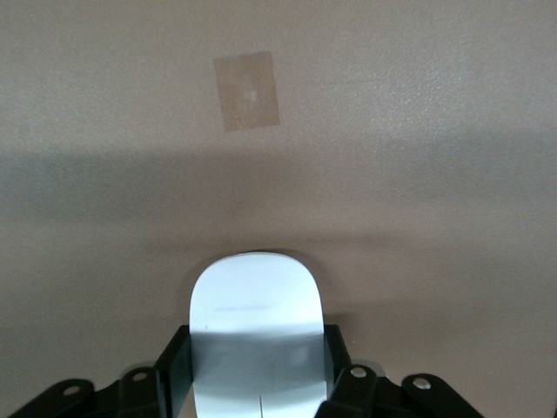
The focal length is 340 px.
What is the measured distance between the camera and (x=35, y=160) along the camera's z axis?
143 millimetres

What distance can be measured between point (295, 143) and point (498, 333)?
0.139m

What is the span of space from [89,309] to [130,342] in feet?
0.082

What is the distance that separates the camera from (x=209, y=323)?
0.477 feet

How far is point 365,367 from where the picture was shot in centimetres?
11.4

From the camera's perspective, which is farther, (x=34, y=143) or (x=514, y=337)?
(x=514, y=337)

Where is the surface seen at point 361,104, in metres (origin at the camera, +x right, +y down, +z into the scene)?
(0.034, -0.046, 0.144)

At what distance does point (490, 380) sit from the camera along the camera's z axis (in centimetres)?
17.3

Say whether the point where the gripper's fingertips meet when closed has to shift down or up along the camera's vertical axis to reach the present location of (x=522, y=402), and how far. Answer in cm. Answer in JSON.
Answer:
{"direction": "down", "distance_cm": 3.8}

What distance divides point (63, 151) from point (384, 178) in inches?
5.51

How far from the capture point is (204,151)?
0.145m

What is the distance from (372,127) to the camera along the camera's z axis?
0.146m

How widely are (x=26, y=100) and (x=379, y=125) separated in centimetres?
14.9

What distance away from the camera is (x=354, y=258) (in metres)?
0.157

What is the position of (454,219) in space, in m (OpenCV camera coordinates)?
(0.081, 0.003, 0.156)

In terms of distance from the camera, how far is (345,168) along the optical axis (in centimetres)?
14.9

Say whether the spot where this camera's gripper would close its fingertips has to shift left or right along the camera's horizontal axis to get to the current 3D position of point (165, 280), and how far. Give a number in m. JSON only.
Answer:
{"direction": "left", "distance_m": 0.043}

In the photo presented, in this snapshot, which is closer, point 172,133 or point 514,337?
point 172,133

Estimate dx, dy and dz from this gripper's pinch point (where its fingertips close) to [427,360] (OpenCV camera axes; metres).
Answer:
(0.085, 0.013, 0.005)

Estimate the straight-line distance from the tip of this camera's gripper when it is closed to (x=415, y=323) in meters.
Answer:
0.077

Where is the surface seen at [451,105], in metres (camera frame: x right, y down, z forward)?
(0.074, -0.047, 0.146)

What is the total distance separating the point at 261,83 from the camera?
0.141 m

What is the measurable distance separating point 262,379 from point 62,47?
0.529 feet

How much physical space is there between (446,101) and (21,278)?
0.206 m
